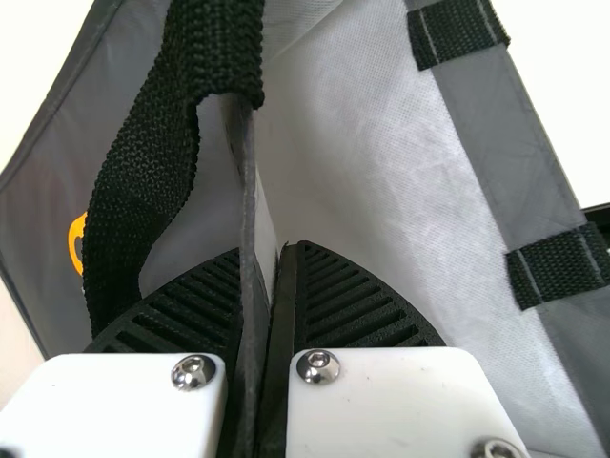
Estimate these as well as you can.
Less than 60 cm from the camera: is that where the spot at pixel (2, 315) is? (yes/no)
Yes
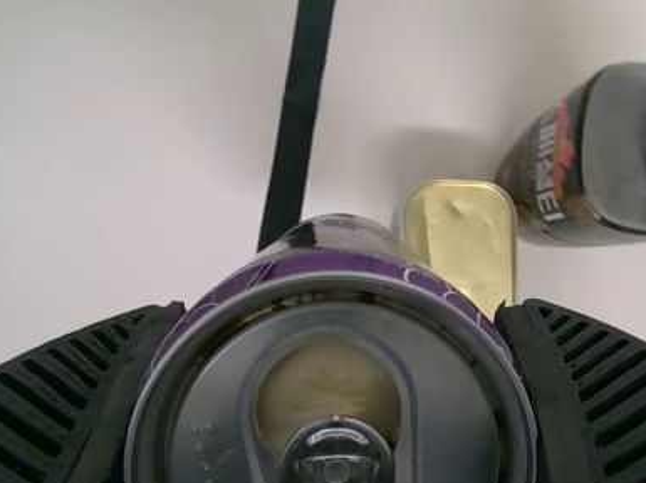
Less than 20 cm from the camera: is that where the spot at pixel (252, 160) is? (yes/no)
No
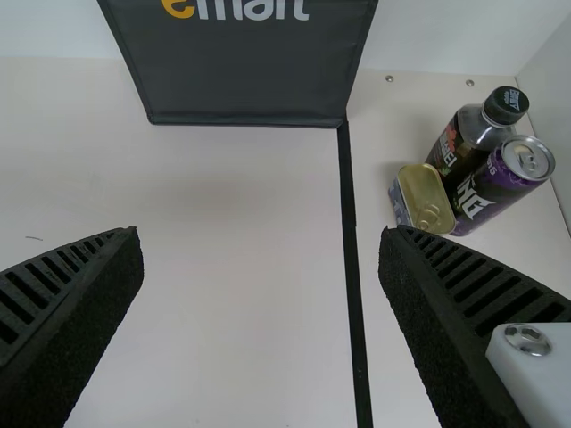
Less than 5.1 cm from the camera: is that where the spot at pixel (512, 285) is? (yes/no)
No
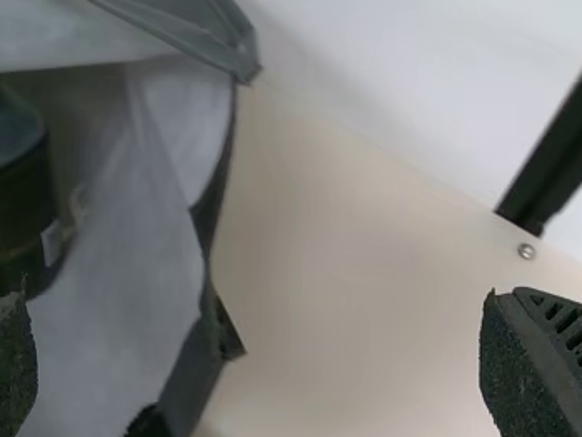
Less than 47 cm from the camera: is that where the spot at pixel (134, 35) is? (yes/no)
Yes
